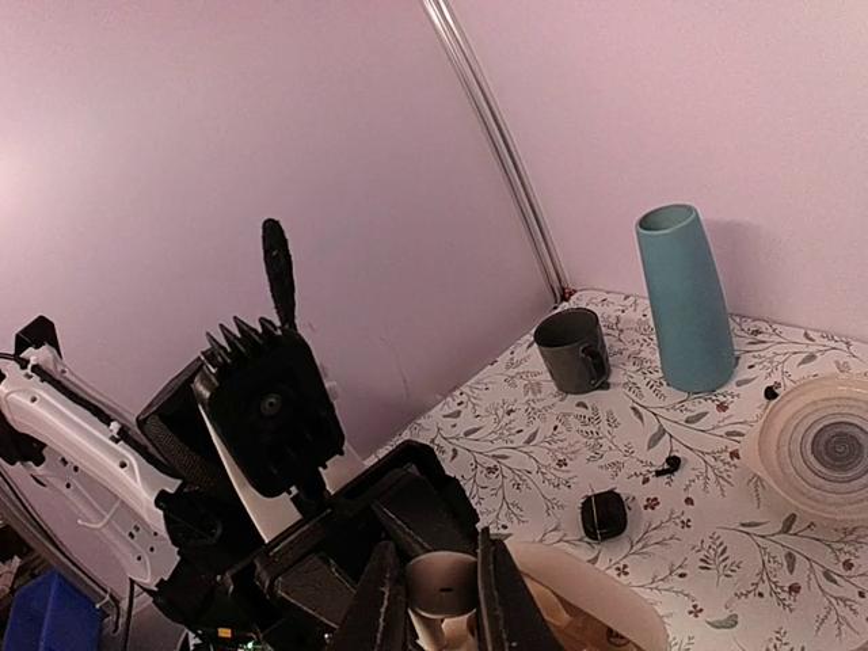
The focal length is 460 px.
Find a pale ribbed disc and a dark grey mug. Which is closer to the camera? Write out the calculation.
Pale ribbed disc: at (811, 446), depth ~ 34.0 cm
Dark grey mug: at (574, 369), depth ~ 57.5 cm
Compare the depths: 34.0 < 57.5
Closer to the camera: pale ribbed disc
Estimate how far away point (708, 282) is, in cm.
43.2
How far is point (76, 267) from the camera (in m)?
0.50
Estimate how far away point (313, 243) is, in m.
0.67
